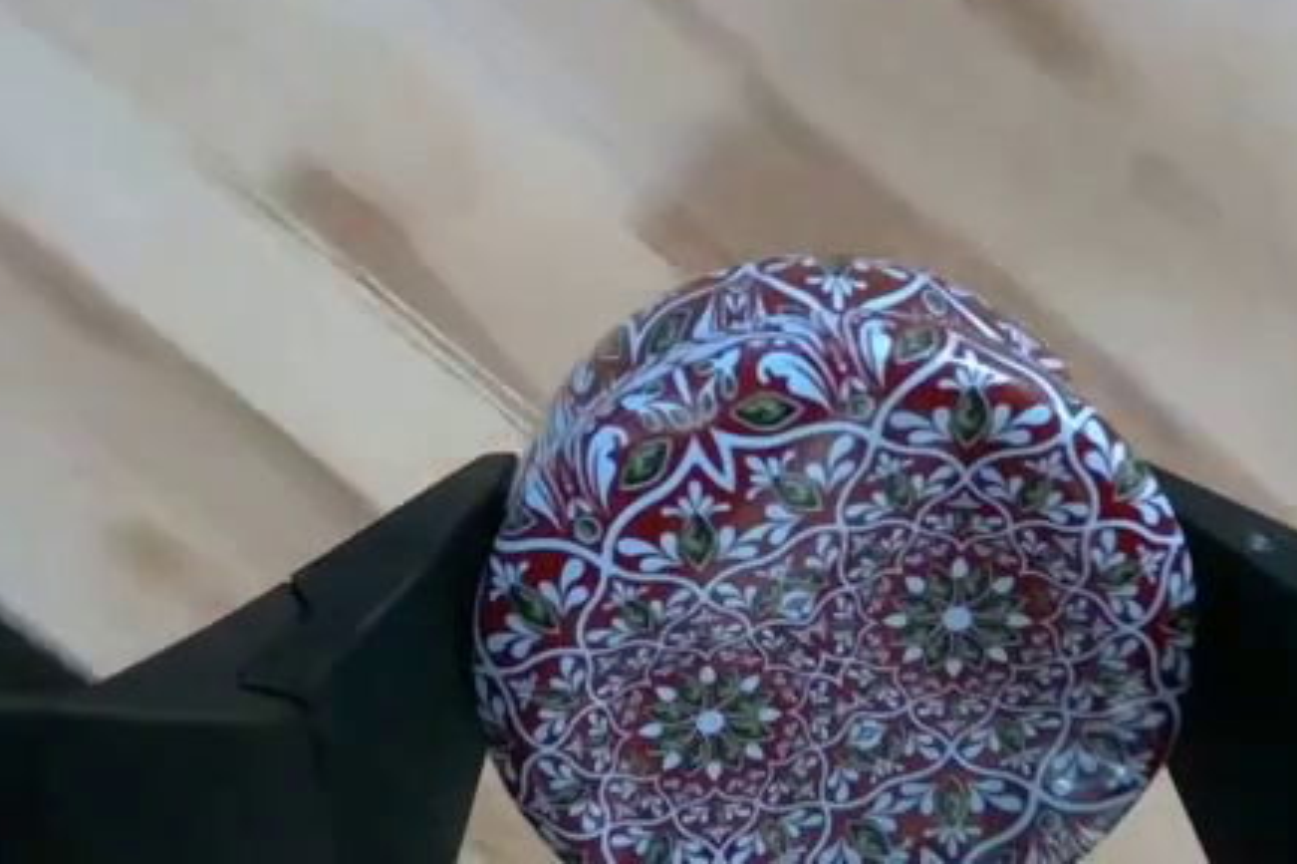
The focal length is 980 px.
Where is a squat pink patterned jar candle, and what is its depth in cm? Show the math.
Position in the image: (838, 605)
Endpoints: (494, 559), (1187, 559)
Apparent size = 1187 - 494 = 693 px
True size: about 5.7 cm
Distance = focal length * true size / apparent size = 980 * 5.7 / 693 = 8.1 cm
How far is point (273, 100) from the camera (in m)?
0.18
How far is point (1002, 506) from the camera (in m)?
0.08
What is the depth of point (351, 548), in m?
0.08
